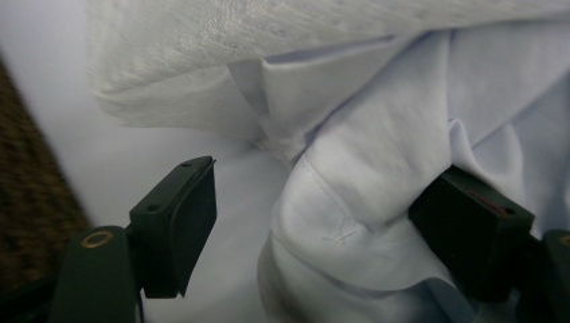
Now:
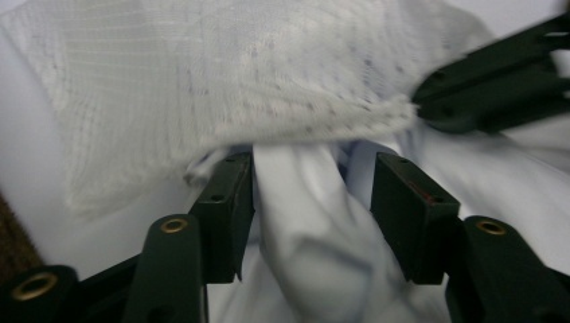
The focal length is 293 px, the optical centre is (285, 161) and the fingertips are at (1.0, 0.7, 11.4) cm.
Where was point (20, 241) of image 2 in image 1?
[46, 169]
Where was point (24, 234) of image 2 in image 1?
[51, 156]
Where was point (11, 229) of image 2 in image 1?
[35, 152]
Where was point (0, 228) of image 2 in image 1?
[21, 150]
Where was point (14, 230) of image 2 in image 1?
[38, 154]
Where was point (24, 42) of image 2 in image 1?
out of view
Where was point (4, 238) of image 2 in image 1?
[23, 165]
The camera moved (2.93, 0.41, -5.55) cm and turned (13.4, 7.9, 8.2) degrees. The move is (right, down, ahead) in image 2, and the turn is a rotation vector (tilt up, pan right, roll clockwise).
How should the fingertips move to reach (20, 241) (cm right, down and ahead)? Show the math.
Match in image 1: (46, 169)
Lens distortion: small
With the camera's turn undone = (46, 169) rotated by (-13.4, -7.9, -8.2) degrees = (-37, 290)
Parallax in x = -37 - 20 = -57 px
Pixels from centre = -37 - 285 = -322 px
Depth = (focal length * move right - pixels from centre * move ahead) / parallax = (293 * 2.93 - (-322) * (-5.55)) / (-57) = (858.49 - 1787.1) / (-57) = -928.61 / (-57) = 16.3 cm
Right of the camera ~ -14.9 cm
Down from the camera ~ 4.5 cm
From the fingertips = (right, down, depth) - fingertips = (-14.9, 4.5, 16.3) - (1.0, 0.7, 11.4) = (-15.9, 3.8, 4.9) cm
If I closed now, would that point be between the fingertips? no
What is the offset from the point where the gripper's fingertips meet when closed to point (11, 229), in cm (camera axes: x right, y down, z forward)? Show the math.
Match in image 1: (35, 152)
Lens distortion: small
With the camera's turn undone = (35, 152) rotated by (-13.4, -7.9, -8.2) degrees = (-50, 272)
Parallax in x = -50 - 11 = -61 px
Pixels from centre = -50 - 285 = -335 px
Depth = (focal length * move right - pixels from centre * move ahead) / parallax = (293 * 2.93 - (-335) * (-5.55)) / (-61) = (858.49 - 1859.25) / (-61) = -1000.76 / (-61) = 16.4 cm
Right of the camera ~ -15.5 cm
Down from the camera ~ 3.8 cm
From the fingertips = (right, down, depth) - fingertips = (-15.5, 3.8, 16.4) - (1.0, 0.7, 11.4) = (-16.5, 3.1, 5.0) cm
If I closed now, would that point be between the fingertips? no
